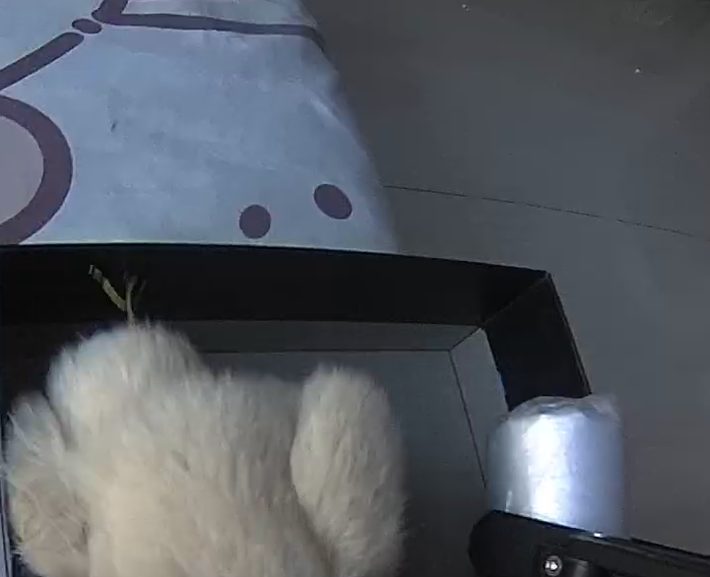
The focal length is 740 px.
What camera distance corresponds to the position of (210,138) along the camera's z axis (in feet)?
1.052

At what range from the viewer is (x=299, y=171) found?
33.6 cm

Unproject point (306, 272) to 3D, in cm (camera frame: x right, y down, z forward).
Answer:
(-1.5, -0.5, 23.1)

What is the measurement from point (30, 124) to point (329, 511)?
0.218m

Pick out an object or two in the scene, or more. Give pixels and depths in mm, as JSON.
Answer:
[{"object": "open black box", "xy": [265, 287], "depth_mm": 231}, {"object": "roll", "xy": [555, 457], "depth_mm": 191}, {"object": "cream plush toy", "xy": [207, 497], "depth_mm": 144}]

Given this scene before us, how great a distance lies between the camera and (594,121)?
872mm

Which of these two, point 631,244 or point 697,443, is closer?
point 697,443

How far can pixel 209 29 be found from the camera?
0.362 m

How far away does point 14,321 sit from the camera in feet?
0.665

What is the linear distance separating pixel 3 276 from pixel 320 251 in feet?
0.306

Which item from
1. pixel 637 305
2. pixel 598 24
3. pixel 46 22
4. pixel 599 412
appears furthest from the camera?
pixel 598 24

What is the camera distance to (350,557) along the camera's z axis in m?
0.147

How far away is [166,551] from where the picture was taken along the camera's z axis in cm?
13.5

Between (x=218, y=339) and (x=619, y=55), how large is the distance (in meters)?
0.991

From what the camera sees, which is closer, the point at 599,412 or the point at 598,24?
the point at 599,412

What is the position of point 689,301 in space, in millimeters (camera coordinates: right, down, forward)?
(383, 0, 778)

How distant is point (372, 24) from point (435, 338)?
545 millimetres

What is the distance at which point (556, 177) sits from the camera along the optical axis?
0.757 metres
